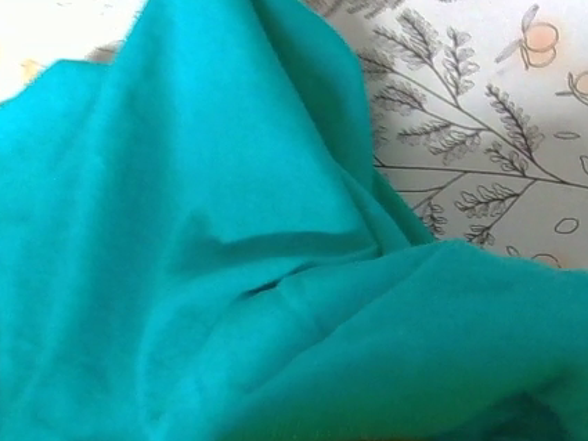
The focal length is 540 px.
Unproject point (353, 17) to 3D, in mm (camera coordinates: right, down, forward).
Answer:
(21, -71, 191)

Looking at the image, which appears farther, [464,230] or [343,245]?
[464,230]

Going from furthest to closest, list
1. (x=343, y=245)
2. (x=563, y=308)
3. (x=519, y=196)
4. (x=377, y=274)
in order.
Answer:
1. (x=519, y=196)
2. (x=343, y=245)
3. (x=377, y=274)
4. (x=563, y=308)

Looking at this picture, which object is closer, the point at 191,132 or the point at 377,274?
the point at 377,274

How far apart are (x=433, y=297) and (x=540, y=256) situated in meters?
0.082

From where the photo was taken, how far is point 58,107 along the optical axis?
211 mm

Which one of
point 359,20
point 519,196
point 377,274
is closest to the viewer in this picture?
point 377,274

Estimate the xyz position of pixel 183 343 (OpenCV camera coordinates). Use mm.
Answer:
(-28, 32, 139)

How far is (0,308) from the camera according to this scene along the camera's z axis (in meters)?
0.190

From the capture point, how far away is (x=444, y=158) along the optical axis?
169mm

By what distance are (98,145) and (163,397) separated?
0.082 m

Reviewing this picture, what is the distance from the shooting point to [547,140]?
0.508 feet

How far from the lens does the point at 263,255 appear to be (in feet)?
0.464

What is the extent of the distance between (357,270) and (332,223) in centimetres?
3.0

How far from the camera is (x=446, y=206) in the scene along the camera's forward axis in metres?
0.166

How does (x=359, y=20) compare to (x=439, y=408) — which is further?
(x=359, y=20)

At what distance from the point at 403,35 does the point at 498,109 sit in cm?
4.2

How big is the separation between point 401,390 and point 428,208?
0.099 m

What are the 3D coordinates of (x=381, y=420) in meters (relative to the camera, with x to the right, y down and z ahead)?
(0.013, 0.029, 0.078)

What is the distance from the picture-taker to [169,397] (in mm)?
137

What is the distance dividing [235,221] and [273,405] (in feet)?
0.252

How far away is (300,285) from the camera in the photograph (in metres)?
0.116

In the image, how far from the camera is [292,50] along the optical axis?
16.2 centimetres
